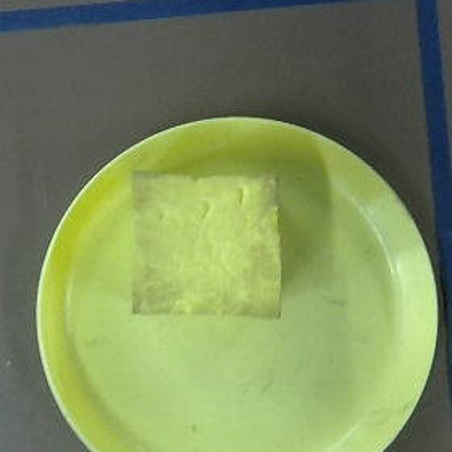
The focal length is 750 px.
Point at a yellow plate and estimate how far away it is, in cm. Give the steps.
Pixel: (223, 414)
Endpoints: (37, 315), (436, 315)
Apparent size = 436 - 37 = 399 px
Actual size ≈ 18.6 cm
Depth = focal length × actual size / apparent size = 750 × 18.6 / 399 = 35.0 cm
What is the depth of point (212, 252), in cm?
35.8
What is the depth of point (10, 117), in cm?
36.1
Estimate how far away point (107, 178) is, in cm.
34.7
